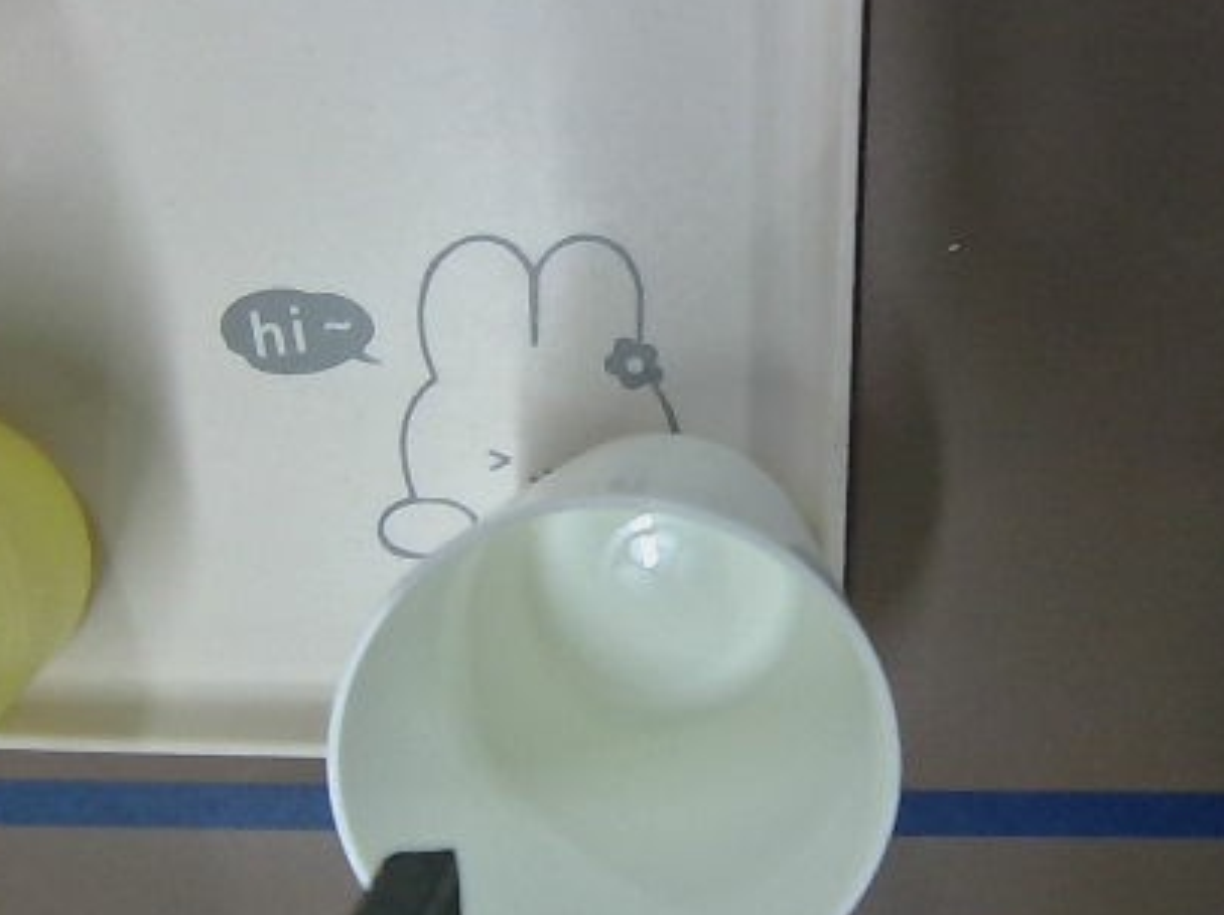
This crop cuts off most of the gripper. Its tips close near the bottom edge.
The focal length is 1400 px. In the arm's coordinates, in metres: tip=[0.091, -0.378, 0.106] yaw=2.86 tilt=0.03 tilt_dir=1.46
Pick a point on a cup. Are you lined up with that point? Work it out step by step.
Cup: pixel (621, 702)
Spot straight below the gripper: (880, 776)
Gap right in the image ~ -0.046 m
Gap up in the image ~ -0.022 m (measured in the arm's xy plane; from this camera angle, the point appears above the landing spot)
Image right, in the arm's axes = (cos(yaw), sin(yaw)) = (cos(2.86), sin(2.86)) = (-0.961, 0.278)
Image up, in the arm's axes = (-sin(yaw), cos(yaw)) = (-0.278, -0.961)
Move = gap right * image right + gap up * image up = -0.046 * (-0.961, 0.278) + (-0.022) * (-0.278, -0.961) = (0.050, 0.008) m
New position = tip + move = (0.091, -0.378) + (0.050, 0.008) = (0.141, -0.370) m
Length of the move = sqrt(0.050**2 + 0.008**2) = 0.051 m
Lined up (within 0.02 m)? 0.051 >= 0.02, so no
